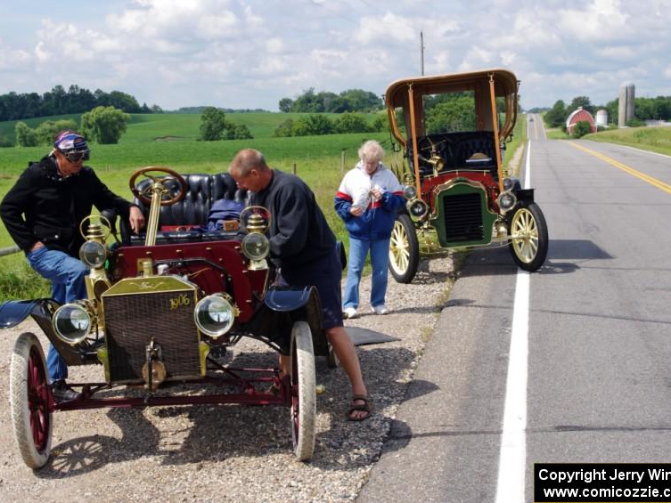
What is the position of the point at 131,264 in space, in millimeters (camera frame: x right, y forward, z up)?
(-1245, 4961, -82)

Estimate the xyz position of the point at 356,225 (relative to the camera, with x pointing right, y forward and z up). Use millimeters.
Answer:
(213, 8170, 258)

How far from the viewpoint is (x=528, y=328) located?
7.52 m

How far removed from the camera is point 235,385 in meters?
5.15

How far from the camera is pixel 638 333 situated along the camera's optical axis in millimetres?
7267

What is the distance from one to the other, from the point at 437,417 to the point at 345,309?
299cm

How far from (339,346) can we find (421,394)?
754mm

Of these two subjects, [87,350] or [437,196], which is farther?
[437,196]

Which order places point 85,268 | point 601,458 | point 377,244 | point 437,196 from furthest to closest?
1. point 437,196
2. point 377,244
3. point 85,268
4. point 601,458

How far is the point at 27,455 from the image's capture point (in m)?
4.64

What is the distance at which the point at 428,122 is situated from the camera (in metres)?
12.5

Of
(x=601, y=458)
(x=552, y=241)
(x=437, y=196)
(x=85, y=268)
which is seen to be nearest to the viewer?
(x=601, y=458)

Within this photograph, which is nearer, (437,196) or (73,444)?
(73,444)

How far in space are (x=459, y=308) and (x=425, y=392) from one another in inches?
104

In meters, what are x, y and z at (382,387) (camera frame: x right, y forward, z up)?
(0.35, 6.07, -1.01)

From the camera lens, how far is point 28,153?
239 ft

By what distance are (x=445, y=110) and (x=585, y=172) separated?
58.6 ft

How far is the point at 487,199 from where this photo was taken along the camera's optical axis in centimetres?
1094

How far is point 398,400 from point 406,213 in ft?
15.9

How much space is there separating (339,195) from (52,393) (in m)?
3.88

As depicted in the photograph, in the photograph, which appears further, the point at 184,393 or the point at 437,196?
the point at 437,196

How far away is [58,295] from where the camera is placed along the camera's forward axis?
19.8 feet

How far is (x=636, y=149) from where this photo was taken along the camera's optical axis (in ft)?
158
